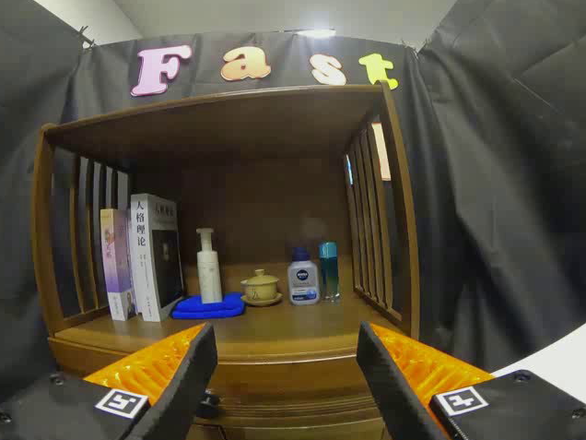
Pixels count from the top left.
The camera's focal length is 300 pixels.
Input: Next: the folded blue cloth @ column 208, row 309 or pixel column 496, row 204, which is closer to the camera?
Output: the folded blue cloth @ column 208, row 309
Input: How much distance separates the camera from the white-and-blue bottle @ column 303, row 278? Round it.
Output: approx. 23 in
Input: How far away from the viewer does pixel column 438, row 283 sit? Round it.
Output: approx. 47 in
